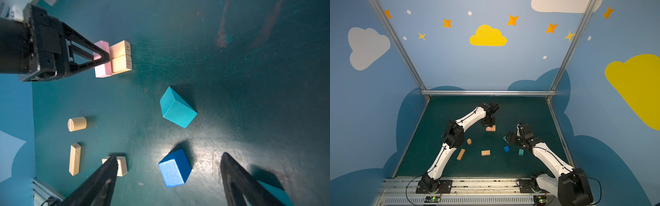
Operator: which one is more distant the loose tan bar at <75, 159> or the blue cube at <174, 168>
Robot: It's the loose tan bar.
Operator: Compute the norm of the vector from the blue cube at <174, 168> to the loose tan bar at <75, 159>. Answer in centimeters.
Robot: My estimate is 31.1 cm.
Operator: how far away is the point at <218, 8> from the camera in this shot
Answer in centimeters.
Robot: Its depth is about 14.9 cm.
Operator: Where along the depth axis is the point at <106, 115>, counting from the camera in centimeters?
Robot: Close to 26.3 cm.
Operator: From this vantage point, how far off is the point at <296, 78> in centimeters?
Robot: Maybe 11.4 cm.
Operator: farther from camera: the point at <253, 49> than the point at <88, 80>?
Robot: No.
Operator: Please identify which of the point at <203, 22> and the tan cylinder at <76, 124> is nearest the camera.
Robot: The point at <203, 22>, it seems.
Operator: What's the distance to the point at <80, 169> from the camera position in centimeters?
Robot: The point at <80, 169> sits about 32.4 cm away.
